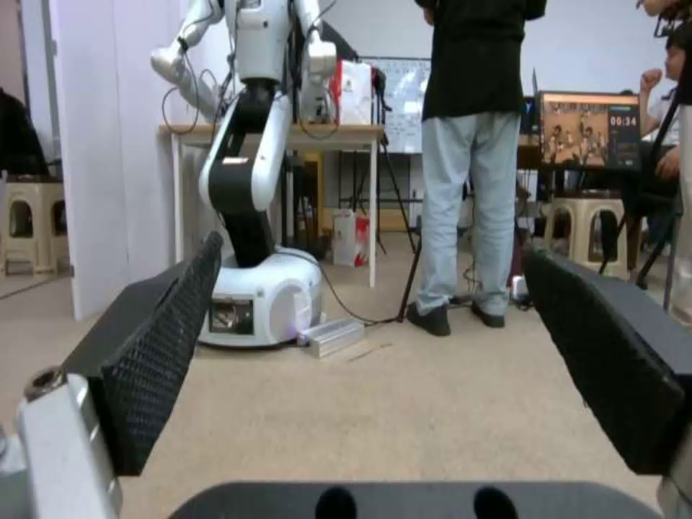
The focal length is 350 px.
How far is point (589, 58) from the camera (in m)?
3.93
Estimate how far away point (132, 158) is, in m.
1.74
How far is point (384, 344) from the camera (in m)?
1.27
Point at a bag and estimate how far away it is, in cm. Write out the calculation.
Pixel: (352, 80)
Edge pixels: (332, 92), (372, 92)
Size in pixels = 372 - 332 = 40 px
Physical size ≈ 22.5 cm
Depth = focal length × physical size / size in pixels = 350 × 22.5 / 40 = 196.9 cm
